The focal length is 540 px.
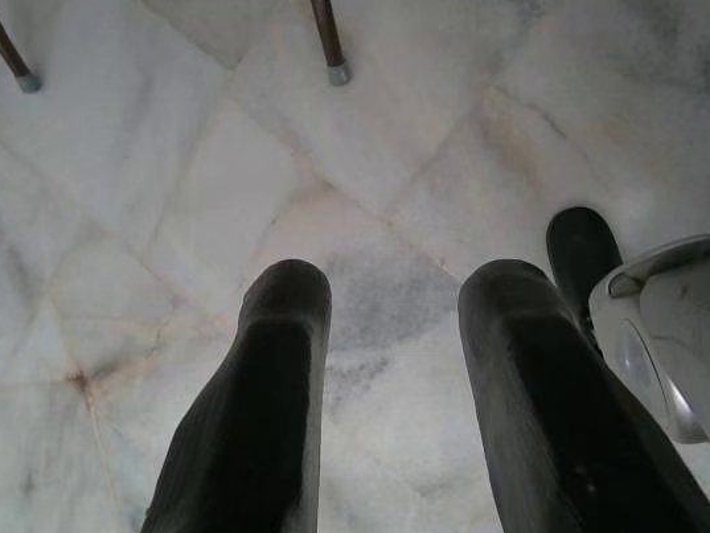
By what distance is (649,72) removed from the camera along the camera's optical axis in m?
0.56

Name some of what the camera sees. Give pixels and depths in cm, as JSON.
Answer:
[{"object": "pale tiled floor", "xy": [128, 213], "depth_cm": 71.2}]

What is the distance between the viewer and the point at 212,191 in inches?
26.66

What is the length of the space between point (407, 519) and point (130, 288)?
0.46 metres

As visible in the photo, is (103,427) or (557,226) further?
(103,427)

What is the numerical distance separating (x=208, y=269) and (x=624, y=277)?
50.7 cm

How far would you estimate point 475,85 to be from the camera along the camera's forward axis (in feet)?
1.96

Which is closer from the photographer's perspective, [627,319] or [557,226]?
[627,319]

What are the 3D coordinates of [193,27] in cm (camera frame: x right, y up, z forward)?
(-19.8, 29.4, 66.3)

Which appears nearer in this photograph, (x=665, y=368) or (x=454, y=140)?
(x=665, y=368)

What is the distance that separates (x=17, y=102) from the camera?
744 mm

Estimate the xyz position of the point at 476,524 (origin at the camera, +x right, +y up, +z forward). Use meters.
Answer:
(0.145, -0.307, 0.643)

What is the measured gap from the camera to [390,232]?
0.63m

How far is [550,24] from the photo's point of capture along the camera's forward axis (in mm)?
574

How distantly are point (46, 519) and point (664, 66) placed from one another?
3.302 ft

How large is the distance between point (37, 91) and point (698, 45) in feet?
2.64

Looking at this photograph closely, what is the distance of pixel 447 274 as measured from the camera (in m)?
0.62

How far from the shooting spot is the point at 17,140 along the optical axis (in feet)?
2.46
